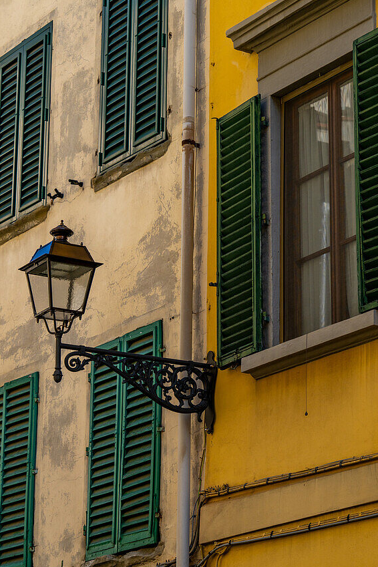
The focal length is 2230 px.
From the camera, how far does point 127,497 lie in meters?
16.0

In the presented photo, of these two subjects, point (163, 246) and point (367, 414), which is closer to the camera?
point (367, 414)

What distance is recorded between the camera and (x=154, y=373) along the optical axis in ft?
52.4

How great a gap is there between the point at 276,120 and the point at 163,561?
10.1 feet

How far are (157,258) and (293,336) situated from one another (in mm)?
2518

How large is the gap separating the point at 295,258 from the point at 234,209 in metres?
0.74

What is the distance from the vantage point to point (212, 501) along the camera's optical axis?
14616 millimetres

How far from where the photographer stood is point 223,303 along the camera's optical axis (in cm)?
1491

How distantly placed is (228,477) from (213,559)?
0.54 metres

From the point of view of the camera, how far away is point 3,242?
20.3 m

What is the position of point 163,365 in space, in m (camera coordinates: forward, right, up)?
(14.87, -0.17, -0.55)

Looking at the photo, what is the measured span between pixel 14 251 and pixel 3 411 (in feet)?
5.45

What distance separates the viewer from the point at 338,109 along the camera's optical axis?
14.3m

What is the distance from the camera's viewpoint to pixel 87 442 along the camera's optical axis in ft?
55.9

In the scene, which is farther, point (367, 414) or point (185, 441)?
point (185, 441)

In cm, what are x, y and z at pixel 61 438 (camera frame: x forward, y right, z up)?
(1769, -101, -123)

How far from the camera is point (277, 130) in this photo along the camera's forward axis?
49.3 ft

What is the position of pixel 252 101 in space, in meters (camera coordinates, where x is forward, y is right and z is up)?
(15.05, 0.43, 1.23)

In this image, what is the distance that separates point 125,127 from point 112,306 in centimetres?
150

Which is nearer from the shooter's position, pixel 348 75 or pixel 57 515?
pixel 348 75

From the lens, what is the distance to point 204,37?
54.4ft
